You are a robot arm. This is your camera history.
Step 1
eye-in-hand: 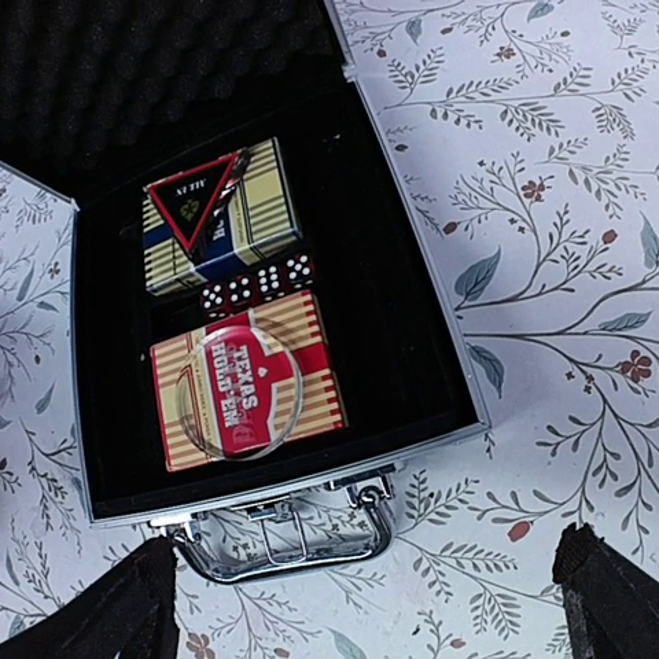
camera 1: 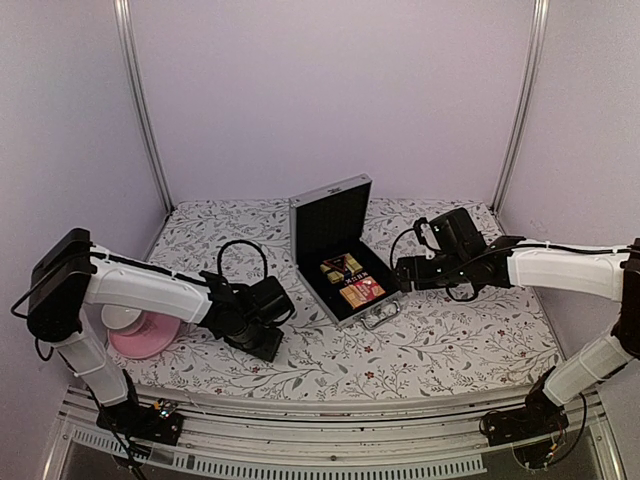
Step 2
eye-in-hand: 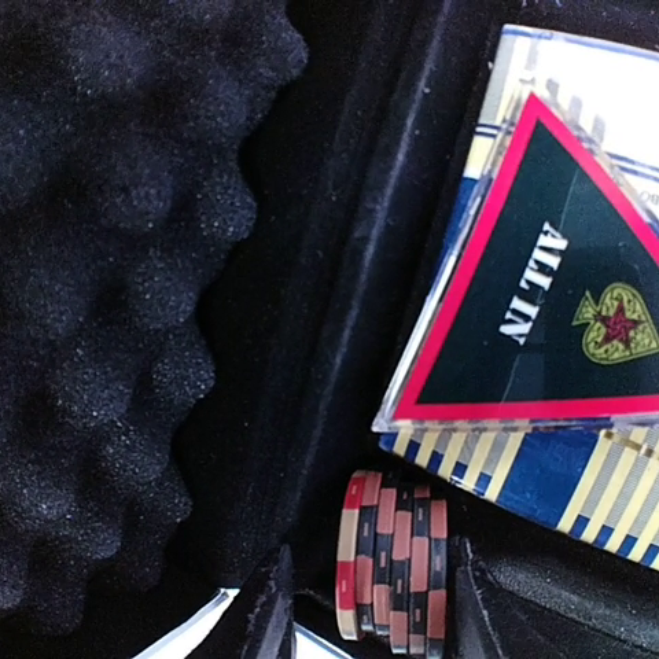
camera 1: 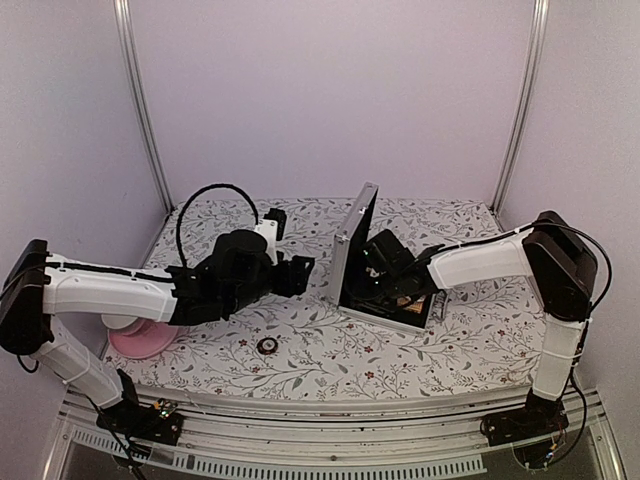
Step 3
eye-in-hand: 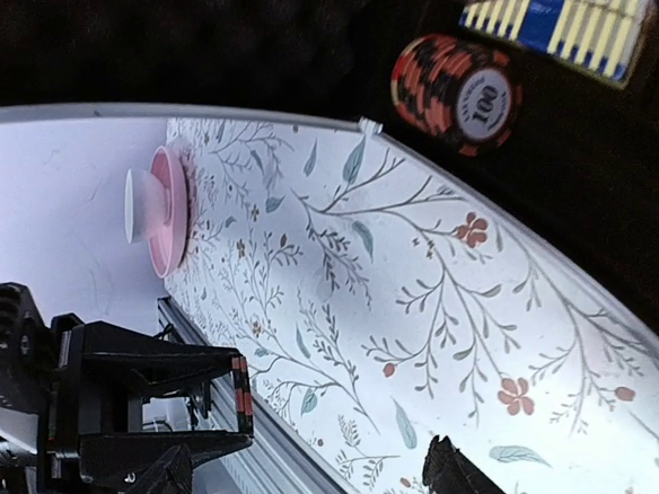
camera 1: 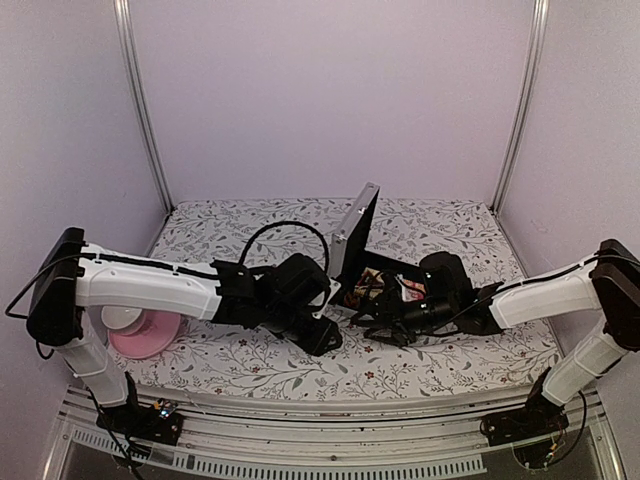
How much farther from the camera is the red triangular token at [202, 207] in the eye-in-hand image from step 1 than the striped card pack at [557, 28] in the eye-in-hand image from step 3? 144 mm.
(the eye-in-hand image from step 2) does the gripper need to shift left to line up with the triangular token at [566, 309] No.
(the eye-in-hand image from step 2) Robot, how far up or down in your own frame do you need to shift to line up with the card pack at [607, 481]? 33 mm up.
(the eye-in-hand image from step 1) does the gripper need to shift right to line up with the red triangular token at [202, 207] No.
